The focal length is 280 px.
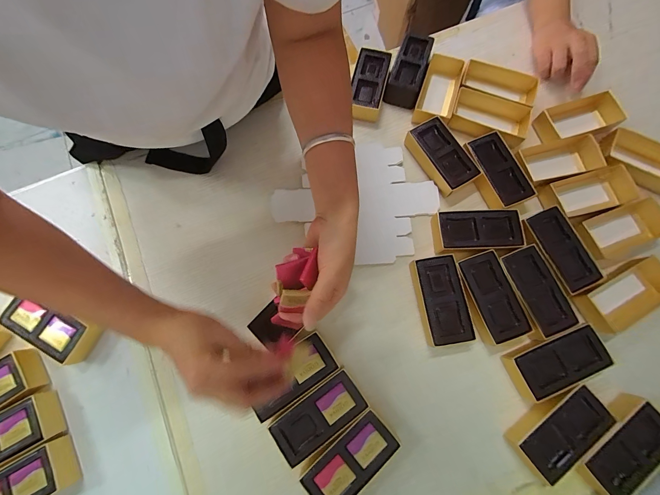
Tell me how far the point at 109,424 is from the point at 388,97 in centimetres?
62.2

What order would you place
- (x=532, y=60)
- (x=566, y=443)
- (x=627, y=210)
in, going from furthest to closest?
(x=532, y=60), (x=627, y=210), (x=566, y=443)

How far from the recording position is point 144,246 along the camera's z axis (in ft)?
1.38

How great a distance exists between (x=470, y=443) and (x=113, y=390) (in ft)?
1.53

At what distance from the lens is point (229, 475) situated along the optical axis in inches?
13.77

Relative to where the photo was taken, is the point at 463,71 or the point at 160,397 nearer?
the point at 160,397

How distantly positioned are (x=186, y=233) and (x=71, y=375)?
239 mm

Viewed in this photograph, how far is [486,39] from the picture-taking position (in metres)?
0.52

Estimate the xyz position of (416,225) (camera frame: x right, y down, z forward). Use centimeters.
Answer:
(12.9, -3.2, 42.3)

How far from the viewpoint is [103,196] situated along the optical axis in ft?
1.44

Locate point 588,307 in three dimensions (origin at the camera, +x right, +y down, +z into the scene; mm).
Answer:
(332, 78, 362)

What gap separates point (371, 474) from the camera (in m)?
0.32

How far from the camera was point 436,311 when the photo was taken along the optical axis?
14.58 inches

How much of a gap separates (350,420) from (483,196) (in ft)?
1.19

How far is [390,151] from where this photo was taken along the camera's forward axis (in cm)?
45.1

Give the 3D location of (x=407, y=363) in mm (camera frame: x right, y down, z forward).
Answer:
(105, 156, 380)

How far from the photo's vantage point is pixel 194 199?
1.448 feet

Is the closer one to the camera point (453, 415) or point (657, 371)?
point (453, 415)

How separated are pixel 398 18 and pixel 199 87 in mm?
1265

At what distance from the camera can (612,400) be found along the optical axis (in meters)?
0.34

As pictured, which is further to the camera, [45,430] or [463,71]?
[463,71]

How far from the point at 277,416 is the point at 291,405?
0.02 metres

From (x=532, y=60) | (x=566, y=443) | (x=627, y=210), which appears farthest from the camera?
(x=532, y=60)
